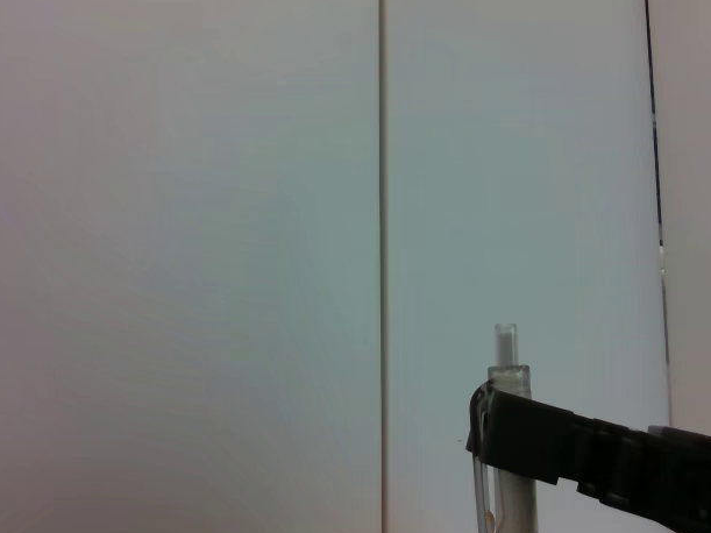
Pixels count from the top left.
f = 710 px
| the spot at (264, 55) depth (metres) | 0.460 |
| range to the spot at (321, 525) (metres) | 0.456 |
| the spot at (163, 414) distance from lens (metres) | 0.397 |
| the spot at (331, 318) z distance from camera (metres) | 0.474 |
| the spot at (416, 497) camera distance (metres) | 0.508 |
